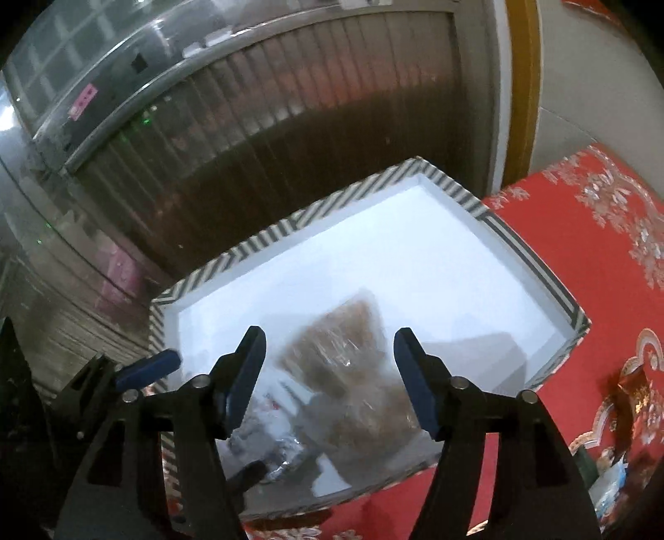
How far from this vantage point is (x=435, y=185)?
0.736 feet

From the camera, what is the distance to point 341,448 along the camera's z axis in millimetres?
140

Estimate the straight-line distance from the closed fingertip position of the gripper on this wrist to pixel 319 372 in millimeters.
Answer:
57

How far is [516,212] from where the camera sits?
0.197 meters

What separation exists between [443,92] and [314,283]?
1.265 ft

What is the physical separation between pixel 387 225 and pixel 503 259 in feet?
0.354

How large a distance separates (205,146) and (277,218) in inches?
6.55

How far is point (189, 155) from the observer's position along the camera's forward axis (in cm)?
26.9

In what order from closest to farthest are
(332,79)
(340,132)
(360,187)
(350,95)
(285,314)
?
(285,314)
(360,187)
(332,79)
(350,95)
(340,132)

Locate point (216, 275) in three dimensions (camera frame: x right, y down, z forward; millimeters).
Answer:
(-114, 4, 238)

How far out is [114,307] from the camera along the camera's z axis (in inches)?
13.84

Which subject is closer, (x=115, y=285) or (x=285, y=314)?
(x=285, y=314)

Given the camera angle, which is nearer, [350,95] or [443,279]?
[443,279]

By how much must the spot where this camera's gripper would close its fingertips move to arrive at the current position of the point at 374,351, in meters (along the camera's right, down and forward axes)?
(0.031, 0.020, 0.042)

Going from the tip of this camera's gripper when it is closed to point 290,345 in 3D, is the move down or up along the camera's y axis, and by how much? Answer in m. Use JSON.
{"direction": "down", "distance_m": 0.021}

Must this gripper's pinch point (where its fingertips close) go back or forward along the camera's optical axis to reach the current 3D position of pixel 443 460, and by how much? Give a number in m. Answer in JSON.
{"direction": "back", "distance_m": 0.083}

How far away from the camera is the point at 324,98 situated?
0.283m

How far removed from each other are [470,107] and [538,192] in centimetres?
27.5

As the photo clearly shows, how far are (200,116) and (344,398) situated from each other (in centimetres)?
33.0

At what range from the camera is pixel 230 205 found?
0.347 metres

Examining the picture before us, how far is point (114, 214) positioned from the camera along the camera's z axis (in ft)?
0.864

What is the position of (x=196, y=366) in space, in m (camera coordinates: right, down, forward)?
(-0.125, 0.088, 0.204)

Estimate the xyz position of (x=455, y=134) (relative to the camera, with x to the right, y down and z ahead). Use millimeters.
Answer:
(240, -261, 396)

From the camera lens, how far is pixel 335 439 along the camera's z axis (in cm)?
14.5

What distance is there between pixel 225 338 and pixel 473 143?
55.9 cm

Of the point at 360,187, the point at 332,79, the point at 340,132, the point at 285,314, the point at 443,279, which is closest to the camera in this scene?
the point at 443,279

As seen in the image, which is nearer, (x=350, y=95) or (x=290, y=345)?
(x=290, y=345)
